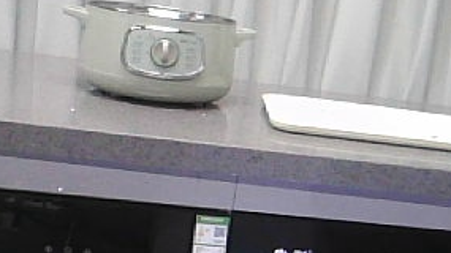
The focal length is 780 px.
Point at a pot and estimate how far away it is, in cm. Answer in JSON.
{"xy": [143, 51], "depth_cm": 113.5}
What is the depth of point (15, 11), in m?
1.550
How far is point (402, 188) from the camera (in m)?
1.032
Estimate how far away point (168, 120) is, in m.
1.082
